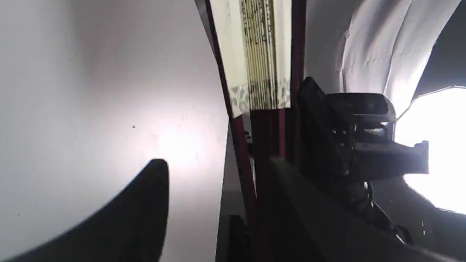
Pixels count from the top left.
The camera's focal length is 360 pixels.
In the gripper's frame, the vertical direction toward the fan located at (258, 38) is up.
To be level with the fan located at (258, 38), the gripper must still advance 0.12 m.
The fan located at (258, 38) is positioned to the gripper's right.
